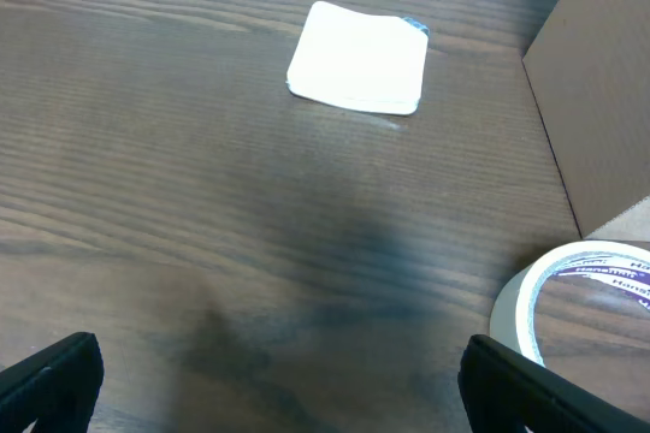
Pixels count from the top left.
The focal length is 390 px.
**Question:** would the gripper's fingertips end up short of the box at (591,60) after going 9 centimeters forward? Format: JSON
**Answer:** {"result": true}

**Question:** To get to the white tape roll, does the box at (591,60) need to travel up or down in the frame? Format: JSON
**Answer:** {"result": "down"}

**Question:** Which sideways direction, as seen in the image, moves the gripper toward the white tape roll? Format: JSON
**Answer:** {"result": "right"}

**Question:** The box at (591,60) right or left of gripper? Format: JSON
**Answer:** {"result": "right"}

